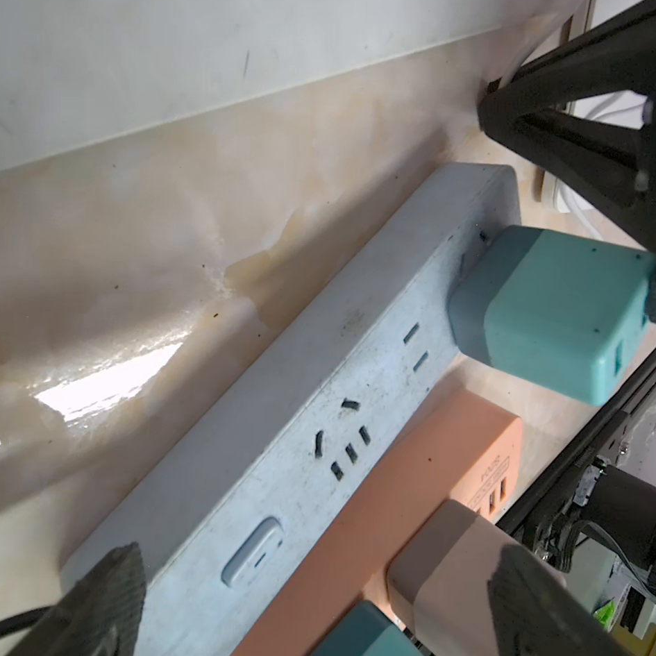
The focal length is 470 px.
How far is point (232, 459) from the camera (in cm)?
11.3
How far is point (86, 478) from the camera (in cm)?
11.2
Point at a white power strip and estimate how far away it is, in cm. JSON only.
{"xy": [239, 500], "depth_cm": 11.0}
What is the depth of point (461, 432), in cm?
20.5
